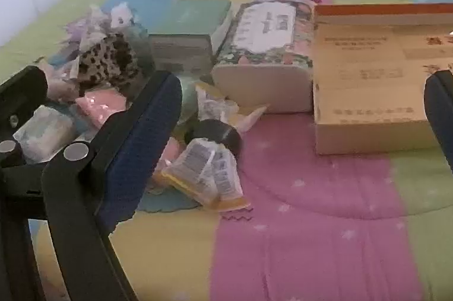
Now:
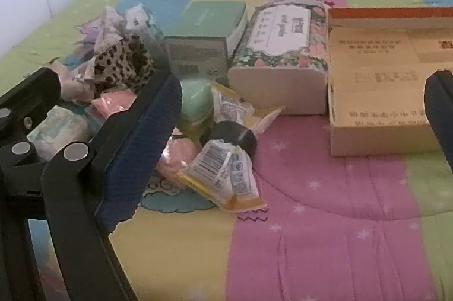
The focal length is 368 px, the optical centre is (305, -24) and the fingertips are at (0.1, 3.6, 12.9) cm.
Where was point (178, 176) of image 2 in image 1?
[162, 176]
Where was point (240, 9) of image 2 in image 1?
[225, 7]
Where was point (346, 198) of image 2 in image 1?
[331, 197]
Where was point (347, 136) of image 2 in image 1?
[332, 134]
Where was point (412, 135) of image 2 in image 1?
[398, 133]
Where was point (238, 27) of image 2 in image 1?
[222, 25]
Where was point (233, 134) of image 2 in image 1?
[217, 132]
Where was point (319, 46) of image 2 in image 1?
[304, 43]
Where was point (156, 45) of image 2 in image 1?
[140, 44]
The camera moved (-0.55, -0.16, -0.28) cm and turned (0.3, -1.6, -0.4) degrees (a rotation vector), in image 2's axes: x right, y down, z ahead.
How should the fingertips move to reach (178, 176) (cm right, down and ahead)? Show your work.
Match in image 1: (162, 176)
Lens distortion: too large to triangulate
Depth ≈ 20.7 cm
Right of the camera ≈ -8.5 cm
Down from the camera ≈ 13.3 cm
Offset = (right, down, depth) - fingertips = (-8.5, 13.3, 20.7) - (0.1, 3.6, 12.9) = (-8.6, 9.7, 7.8) cm
Between the fingers? no
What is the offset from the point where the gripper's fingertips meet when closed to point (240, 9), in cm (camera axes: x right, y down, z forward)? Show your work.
Match in image 1: (225, 7)
Lens distortion: small
With the camera's turn undone = (225, 7) rotated by (-0.3, 1.6, 0.4) degrees = (235, 8)
Disparity in x = 235 - 240 = -5 px, too small to triangulate
Depth ≈ 38.5 cm
Right of the camera = (x - centre x) × depth / focal length = (240 - 305) × 38.5 / 368 = -6.8 cm
Down from the camera = (y - centre y) × depth / focal length = (9 - (-24)) × 38.5 / 368 = 3.5 cm
Offset = (right, down, depth) - fingertips = (-6.8, 3.5, 38.5) - (0.1, 3.6, 12.9) = (-6.9, -0.1, 25.6) cm
Between the fingers? no
